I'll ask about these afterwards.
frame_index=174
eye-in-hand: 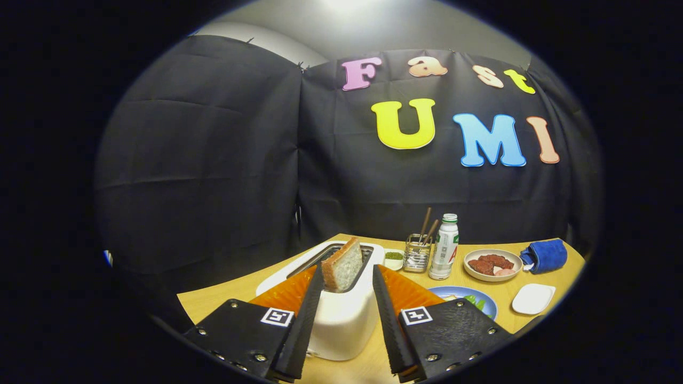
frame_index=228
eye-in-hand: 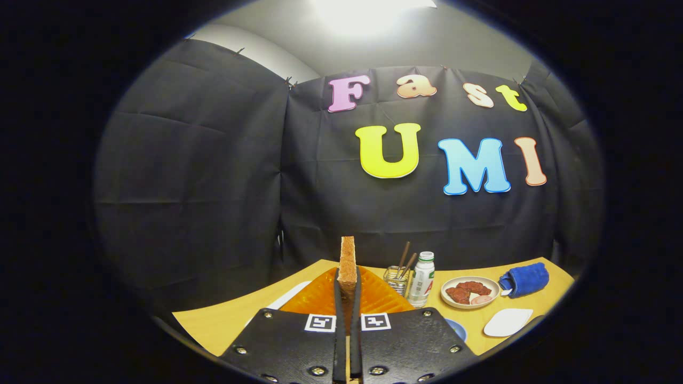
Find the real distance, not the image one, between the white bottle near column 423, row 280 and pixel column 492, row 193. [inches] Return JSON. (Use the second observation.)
{"result_in": 22.8}
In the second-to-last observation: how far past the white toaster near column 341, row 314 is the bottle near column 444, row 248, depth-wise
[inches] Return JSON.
{"result_in": 9.7}
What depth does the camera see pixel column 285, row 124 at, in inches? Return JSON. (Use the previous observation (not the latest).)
{"result_in": 34.5}
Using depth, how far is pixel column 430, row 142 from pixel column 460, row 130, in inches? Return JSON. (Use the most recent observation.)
{"result_in": 7.7}
